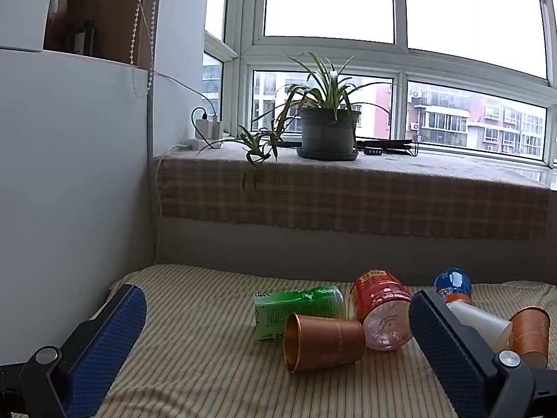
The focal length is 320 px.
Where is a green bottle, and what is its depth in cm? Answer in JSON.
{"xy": [299, 304], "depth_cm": 38.5}
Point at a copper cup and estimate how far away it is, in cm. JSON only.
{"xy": [321, 341], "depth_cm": 31.5}
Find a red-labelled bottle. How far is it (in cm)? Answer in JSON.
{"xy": [379, 306], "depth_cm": 34.6}
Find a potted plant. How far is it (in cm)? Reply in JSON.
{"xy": [324, 126], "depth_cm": 68.7}
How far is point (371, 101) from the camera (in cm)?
128.9
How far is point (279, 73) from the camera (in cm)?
130.5
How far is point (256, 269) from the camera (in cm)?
67.1
